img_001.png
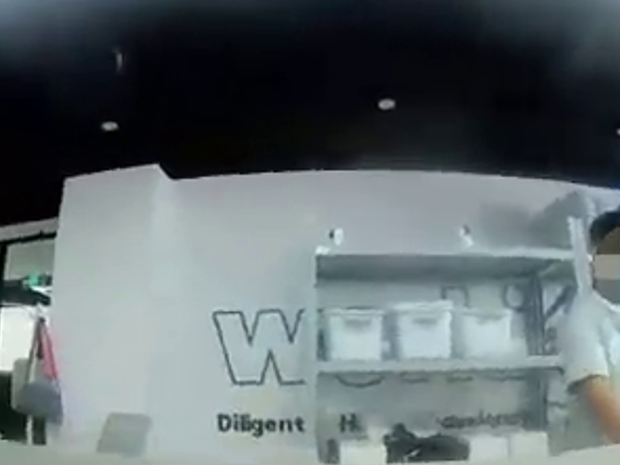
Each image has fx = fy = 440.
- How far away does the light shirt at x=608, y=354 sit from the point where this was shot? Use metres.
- ~1.08 m
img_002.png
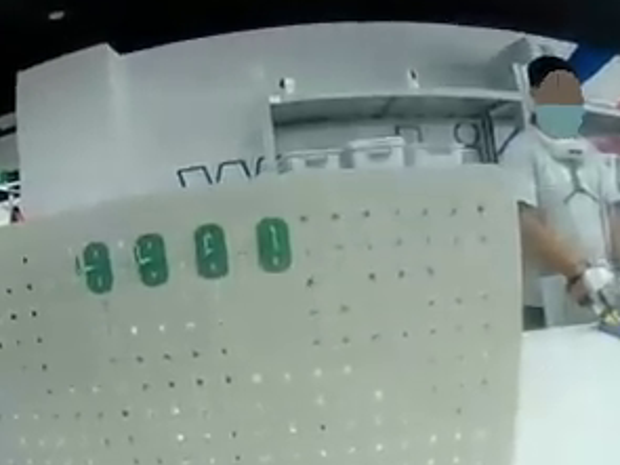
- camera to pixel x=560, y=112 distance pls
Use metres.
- ~1.40 m
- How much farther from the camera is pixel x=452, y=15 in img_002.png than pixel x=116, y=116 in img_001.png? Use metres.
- 0.42 m
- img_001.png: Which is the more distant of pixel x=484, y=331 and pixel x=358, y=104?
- Pixel x=358, y=104
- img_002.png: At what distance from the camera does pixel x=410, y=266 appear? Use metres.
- ~0.37 m
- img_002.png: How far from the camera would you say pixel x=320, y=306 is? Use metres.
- ~0.36 m
